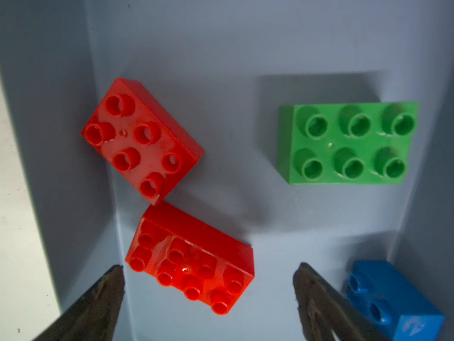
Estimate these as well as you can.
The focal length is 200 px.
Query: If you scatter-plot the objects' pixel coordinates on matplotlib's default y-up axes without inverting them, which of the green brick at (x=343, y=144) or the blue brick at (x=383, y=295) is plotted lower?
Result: the green brick
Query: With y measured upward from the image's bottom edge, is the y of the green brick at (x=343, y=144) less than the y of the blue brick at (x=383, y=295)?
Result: no
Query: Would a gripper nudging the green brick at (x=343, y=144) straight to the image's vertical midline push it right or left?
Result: left
